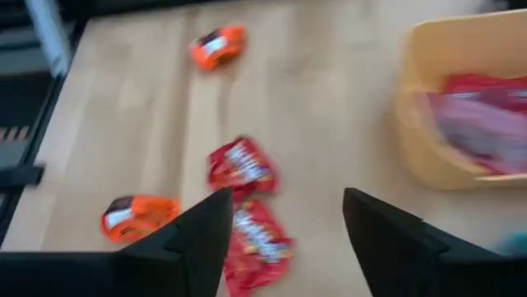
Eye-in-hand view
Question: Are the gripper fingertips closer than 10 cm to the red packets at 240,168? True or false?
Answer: false

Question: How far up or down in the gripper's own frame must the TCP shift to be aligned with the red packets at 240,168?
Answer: down: 5.0 cm

